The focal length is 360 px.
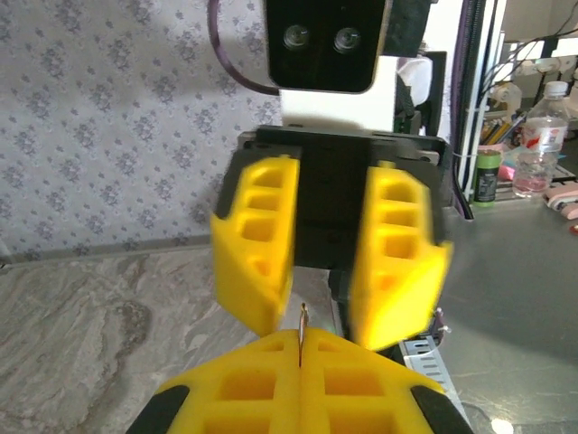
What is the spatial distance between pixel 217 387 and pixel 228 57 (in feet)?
2.064

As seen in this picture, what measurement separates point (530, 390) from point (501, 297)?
0.149 metres

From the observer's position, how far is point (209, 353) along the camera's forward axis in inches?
19.55

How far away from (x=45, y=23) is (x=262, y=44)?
0.351 m

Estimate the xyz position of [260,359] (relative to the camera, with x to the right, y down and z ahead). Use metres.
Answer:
(-0.007, 0.030, 0.074)

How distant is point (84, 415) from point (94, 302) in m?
0.215

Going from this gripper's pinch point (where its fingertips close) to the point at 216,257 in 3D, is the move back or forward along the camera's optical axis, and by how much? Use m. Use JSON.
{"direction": "forward", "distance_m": 0.018}

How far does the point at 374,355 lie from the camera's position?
0.246 ft

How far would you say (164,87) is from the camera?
628mm

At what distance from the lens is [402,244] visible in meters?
0.111

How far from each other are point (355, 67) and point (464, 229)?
0.626 m

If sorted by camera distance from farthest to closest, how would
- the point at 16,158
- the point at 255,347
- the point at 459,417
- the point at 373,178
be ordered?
the point at 16,158 > the point at 373,178 > the point at 255,347 > the point at 459,417

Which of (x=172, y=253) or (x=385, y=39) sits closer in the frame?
(x=385, y=39)

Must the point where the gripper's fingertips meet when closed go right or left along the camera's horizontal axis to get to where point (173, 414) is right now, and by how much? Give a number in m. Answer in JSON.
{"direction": "left", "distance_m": 0.020}

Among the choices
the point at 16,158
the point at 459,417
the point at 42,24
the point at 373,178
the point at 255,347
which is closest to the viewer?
the point at 459,417

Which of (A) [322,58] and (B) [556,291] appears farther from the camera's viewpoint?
(B) [556,291]

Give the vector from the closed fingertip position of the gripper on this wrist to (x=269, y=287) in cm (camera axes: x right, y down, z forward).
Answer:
(-0.8, -1.6, 0.3)

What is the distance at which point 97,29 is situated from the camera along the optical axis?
576 millimetres

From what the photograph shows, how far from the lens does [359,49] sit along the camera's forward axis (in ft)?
0.427

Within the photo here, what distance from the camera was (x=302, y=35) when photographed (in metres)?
0.130

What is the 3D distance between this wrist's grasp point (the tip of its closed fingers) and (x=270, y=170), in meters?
0.065

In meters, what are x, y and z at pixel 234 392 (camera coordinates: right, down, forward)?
(-0.012, 0.036, 0.072)

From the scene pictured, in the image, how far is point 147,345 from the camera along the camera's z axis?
52.0cm

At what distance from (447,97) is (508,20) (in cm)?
14.2

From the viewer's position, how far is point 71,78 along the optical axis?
614 mm

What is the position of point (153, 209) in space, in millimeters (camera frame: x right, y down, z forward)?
(-299, -18, 759)
